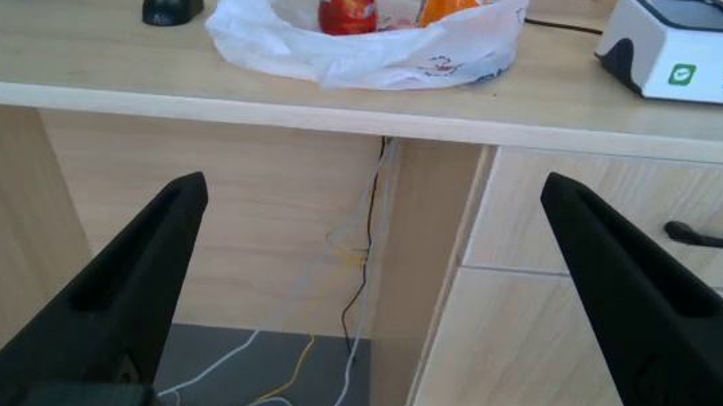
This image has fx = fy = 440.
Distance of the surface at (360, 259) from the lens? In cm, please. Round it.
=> About 108 centimetres.
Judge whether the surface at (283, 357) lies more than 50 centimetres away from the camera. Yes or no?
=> Yes.
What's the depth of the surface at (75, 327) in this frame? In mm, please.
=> About 73 millimetres.
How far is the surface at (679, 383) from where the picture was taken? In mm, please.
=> About 80 millimetres.
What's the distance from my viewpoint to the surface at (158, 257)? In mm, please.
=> About 95 millimetres.
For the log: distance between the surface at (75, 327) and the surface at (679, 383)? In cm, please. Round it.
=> About 11 centimetres.
